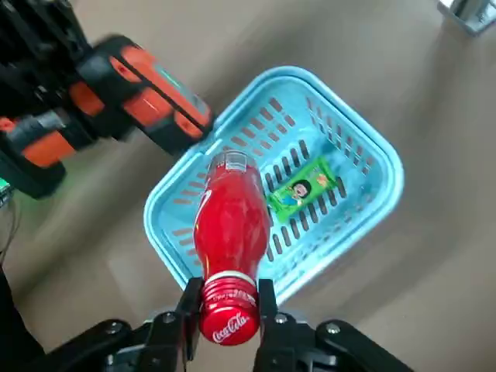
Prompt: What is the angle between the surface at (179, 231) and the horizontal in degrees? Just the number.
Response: 85

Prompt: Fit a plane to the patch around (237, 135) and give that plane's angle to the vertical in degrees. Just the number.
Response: 7

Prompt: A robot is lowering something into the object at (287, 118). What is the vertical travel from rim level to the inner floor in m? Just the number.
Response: 0.179

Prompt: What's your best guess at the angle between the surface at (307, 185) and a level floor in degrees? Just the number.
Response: 7

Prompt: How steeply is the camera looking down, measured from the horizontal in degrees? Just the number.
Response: 69

